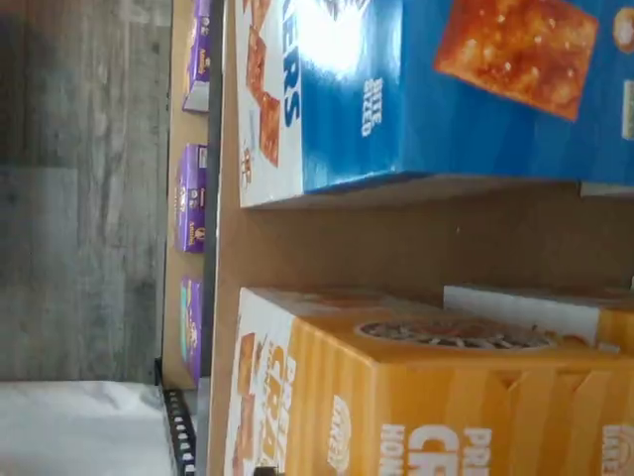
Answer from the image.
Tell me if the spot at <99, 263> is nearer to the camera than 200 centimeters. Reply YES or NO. YES
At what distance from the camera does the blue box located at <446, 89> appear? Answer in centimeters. The depth is 13 centimeters.
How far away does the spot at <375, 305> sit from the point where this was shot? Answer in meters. It's 0.25 meters away.
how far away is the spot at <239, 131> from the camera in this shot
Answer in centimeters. The depth is 32 centimeters.
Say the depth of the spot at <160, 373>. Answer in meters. 0.98 meters.
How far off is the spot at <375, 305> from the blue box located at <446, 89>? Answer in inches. Around 5 inches, point to point.
